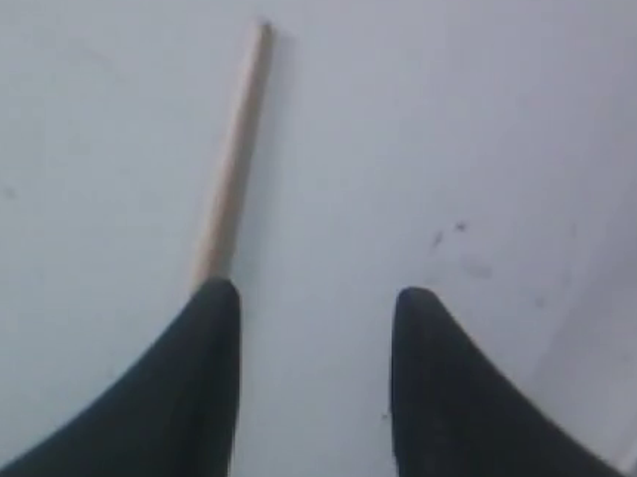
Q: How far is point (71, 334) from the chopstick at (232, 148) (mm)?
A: around 69 millimetres
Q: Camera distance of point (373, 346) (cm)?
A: around 21.3 centimetres
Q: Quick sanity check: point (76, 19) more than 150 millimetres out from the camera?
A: yes
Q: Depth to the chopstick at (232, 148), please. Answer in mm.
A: around 212 millimetres
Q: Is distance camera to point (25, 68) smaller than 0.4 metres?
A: yes
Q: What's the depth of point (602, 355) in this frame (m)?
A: around 0.219 metres
